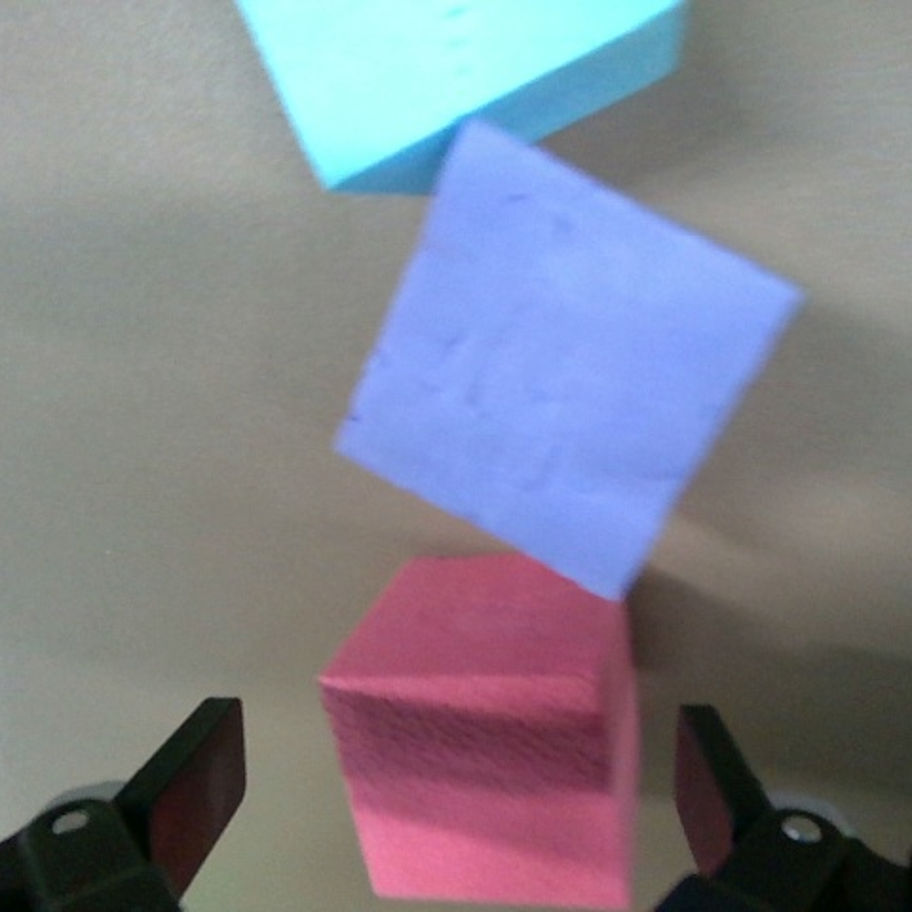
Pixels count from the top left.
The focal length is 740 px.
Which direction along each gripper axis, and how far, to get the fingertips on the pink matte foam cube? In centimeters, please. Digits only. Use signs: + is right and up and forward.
(0.4, 1.7, -1.6)
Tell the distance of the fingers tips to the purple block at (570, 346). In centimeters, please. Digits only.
9.5
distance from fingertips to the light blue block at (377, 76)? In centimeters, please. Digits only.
13.3
